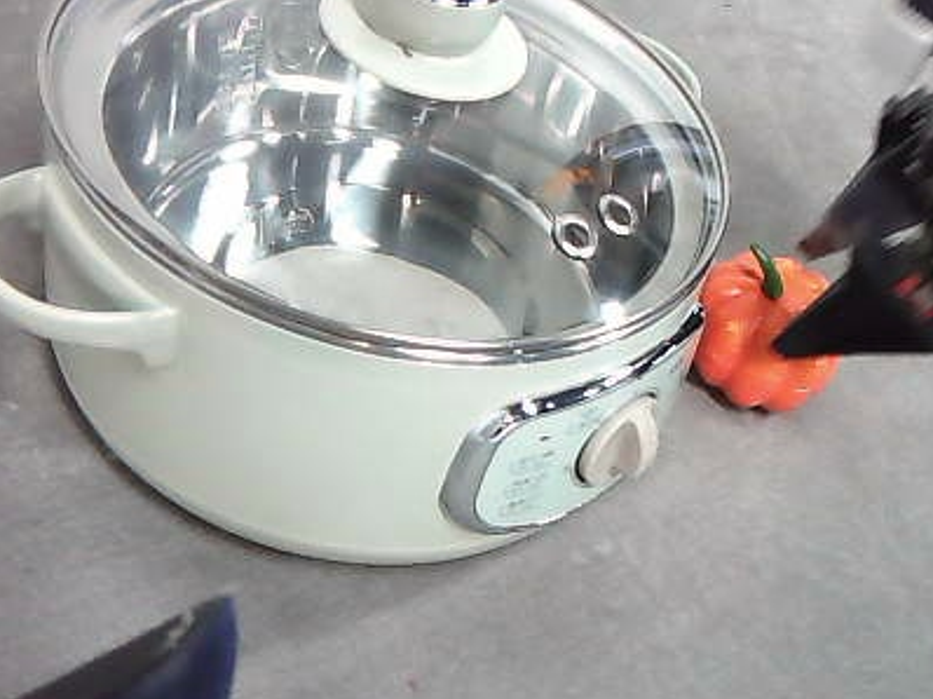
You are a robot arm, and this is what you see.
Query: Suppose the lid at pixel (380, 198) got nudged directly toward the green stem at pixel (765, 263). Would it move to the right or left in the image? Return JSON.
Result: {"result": "right"}
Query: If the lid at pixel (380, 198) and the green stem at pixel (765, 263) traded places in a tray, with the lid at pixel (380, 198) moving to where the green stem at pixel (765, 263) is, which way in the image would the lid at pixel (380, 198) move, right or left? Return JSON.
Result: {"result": "right"}
